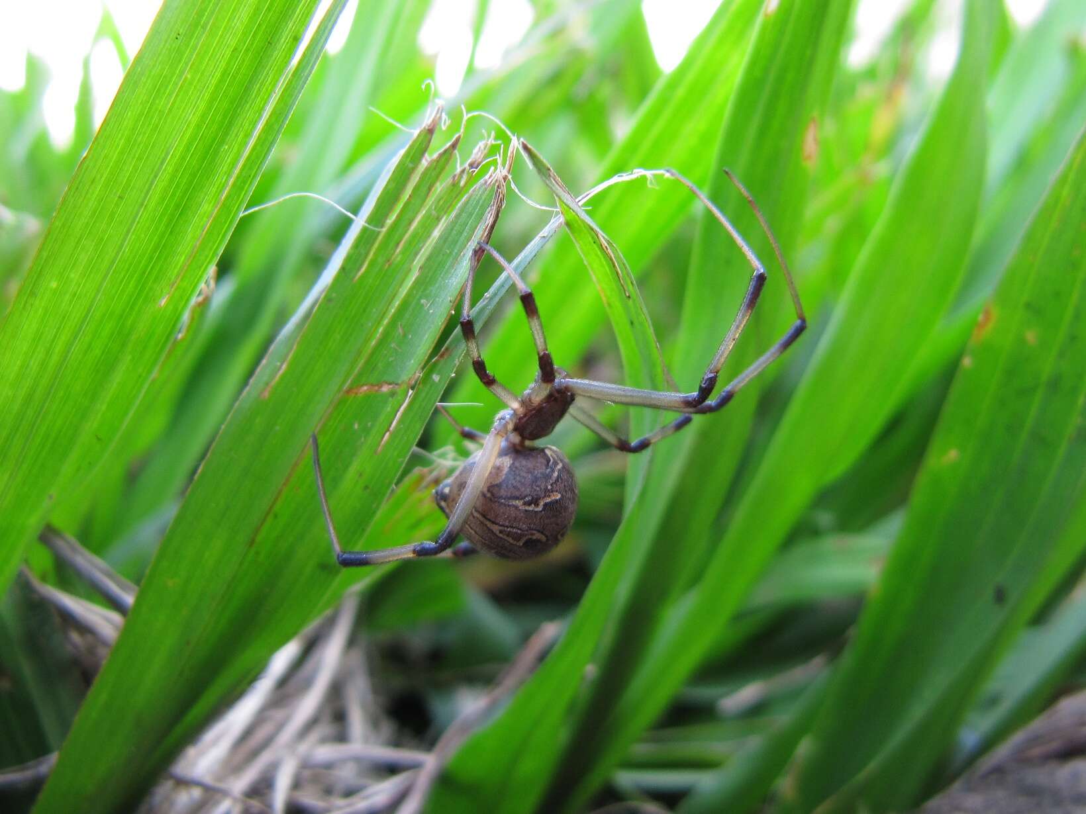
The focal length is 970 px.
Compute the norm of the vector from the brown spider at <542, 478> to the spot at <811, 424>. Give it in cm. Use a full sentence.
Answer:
A string stretched from the brown spider at <542, 478> to the spot at <811, 424> would measure 1.8 cm.
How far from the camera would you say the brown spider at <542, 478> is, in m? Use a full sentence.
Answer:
In this image, the depth of the brown spider at <542, 478> is roughly 0.067 m.
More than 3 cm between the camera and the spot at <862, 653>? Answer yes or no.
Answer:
yes
